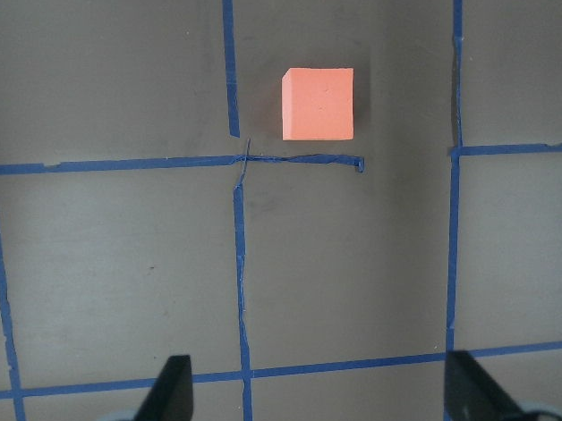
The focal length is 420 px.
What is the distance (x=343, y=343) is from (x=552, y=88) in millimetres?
367

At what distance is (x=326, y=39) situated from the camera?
0.424 metres

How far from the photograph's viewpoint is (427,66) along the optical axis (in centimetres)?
43.7

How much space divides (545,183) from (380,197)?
19.4 centimetres

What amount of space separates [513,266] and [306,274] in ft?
0.801

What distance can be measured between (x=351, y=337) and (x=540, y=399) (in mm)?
263

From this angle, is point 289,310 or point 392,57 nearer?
point 392,57

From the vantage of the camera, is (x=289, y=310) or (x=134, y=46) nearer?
(x=134, y=46)

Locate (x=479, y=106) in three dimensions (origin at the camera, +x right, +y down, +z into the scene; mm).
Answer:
(215, -113, 449)

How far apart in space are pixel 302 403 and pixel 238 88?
1.183ft

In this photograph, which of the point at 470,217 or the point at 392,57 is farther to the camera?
the point at 470,217

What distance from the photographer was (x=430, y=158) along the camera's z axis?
453 mm

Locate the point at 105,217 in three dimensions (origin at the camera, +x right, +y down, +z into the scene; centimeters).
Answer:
(-18.1, 0.7, 42.9)

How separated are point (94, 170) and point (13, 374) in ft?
0.786

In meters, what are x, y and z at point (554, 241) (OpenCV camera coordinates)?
(0.320, 0.037, 0.482)

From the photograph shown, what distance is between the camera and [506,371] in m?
0.502

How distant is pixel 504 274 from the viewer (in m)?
0.482

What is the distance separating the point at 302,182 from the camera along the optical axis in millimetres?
443

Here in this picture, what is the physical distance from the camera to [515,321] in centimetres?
49.3

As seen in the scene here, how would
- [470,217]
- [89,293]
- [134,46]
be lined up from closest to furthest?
[134,46] → [89,293] → [470,217]

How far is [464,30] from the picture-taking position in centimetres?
43.5

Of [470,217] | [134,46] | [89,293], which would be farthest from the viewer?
[470,217]

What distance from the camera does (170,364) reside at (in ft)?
0.456
